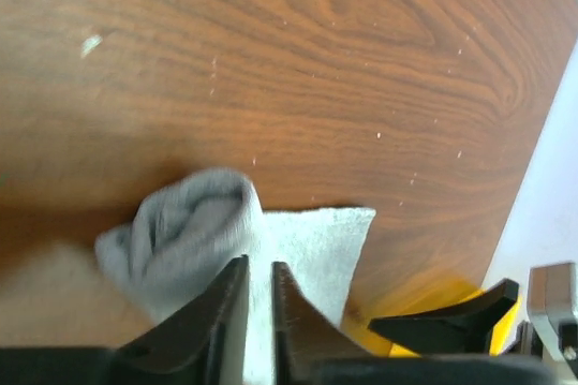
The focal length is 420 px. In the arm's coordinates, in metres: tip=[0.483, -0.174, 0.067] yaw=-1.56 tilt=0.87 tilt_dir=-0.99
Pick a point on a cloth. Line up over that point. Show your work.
Cloth: pixel (203, 221)
Spot straight below the gripper: (240, 256)
Gap right in the image ≈ -0.007 m
Gap up in the image ≈ 0.013 m
Image right, in the arm's axes = (cos(yaw), sin(yaw)) = (cos(-1.56), sin(-1.56)) = (0.011, -1.000)
Image up, in the arm's axes = (-sin(yaw), cos(yaw)) = (1.000, 0.011)
Move = gap right × image right + gap up × image up = -0.007 × (0.011, -1.000) + 0.013 × (1.000, 0.011) = (0.013, 0.007) m
Target = tip + move = (0.483, -0.174) + (0.013, 0.007) = (0.496, -0.167) m
Distance to move = √(0.013² + 0.007²) = 0.015 m
Lined up before the move (within 0.02 m)? 0.015 < 0.02, so yes
